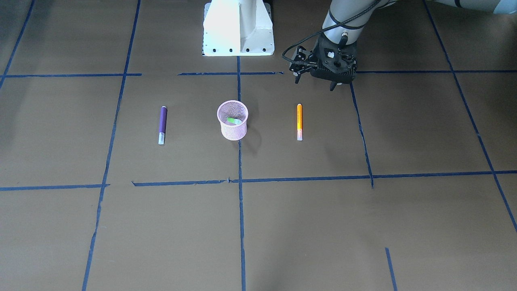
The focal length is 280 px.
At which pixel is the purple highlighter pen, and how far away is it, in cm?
(163, 122), 89.3 cm
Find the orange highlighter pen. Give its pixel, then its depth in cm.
(299, 108), 93.6 cm
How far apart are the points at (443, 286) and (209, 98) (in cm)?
87.5
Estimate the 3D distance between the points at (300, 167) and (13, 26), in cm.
115.7
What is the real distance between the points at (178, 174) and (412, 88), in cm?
86.6
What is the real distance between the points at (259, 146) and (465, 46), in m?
0.927
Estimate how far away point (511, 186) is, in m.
0.863
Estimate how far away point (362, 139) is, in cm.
91.2
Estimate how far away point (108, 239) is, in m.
0.752
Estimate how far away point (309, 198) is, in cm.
81.9
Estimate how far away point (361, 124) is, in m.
0.930
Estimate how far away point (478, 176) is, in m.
0.877
